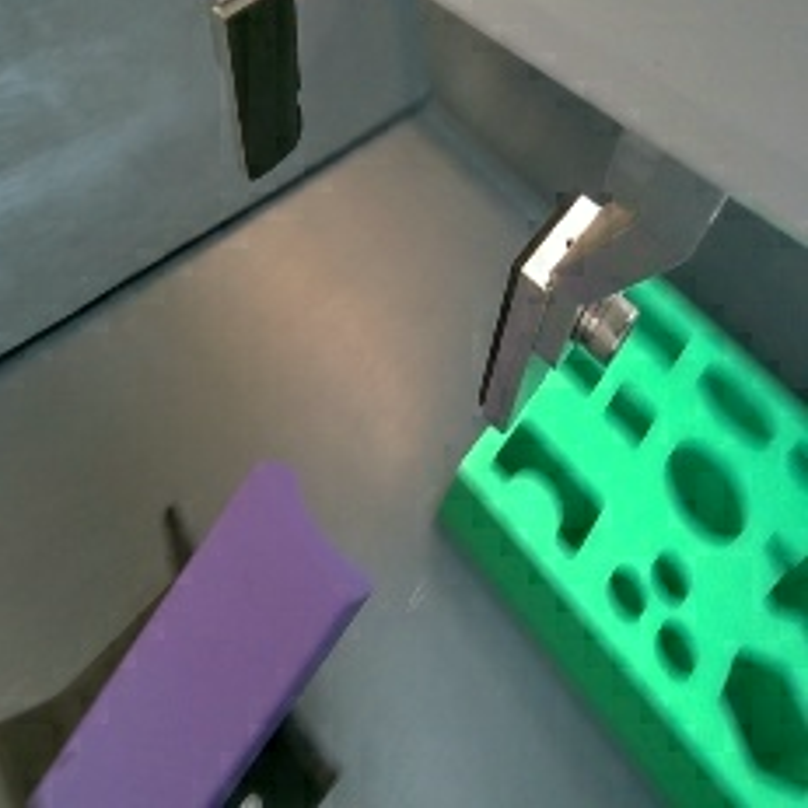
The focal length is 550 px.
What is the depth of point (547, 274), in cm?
11.0
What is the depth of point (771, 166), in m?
0.068
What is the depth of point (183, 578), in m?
0.227
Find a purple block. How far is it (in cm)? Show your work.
Position in the image: (257, 610)
Opposite edges: (147, 629), (277, 718)
Size in the image = √((277 - 147)² + (718 - 629)²) = 158 px
Physical size ≈ 6.3 cm
Distance = focal length × physical size / size in the image = 550 × 6.3 / 158 = 21.9 cm
